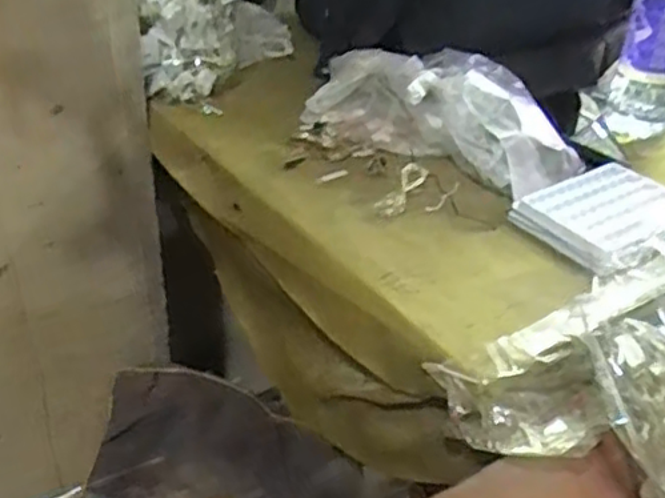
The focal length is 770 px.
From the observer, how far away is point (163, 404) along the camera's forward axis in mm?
929

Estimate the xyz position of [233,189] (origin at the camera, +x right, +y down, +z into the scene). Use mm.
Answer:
(-88, -53, 687)

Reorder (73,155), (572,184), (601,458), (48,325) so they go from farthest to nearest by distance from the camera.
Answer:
(48,325) → (73,155) → (572,184) → (601,458)

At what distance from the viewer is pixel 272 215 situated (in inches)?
24.04

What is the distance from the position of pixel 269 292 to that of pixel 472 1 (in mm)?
357

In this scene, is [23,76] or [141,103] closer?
[23,76]

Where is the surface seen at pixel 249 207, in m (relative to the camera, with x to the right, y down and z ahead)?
(-0.070, -0.036, 0.653)

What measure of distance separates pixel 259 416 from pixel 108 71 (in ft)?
1.435

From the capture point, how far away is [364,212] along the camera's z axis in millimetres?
637

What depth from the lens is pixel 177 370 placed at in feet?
3.089

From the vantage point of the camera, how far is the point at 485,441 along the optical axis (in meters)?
0.483

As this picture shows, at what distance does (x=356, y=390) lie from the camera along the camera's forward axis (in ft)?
1.911

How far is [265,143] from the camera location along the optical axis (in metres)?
0.740

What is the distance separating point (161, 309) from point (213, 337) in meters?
0.416

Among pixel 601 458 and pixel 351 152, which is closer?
pixel 601 458

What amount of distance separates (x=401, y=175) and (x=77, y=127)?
330 mm

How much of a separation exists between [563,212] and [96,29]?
481 mm

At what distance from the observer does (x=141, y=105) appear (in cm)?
79.8

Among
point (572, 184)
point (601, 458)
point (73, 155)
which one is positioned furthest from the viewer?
point (73, 155)

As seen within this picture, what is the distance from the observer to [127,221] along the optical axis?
835mm

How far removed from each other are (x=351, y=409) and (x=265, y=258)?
0.458 ft

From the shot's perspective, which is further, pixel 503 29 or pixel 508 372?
pixel 503 29

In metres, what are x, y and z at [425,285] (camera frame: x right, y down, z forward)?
(0.067, 0.026, 0.559)
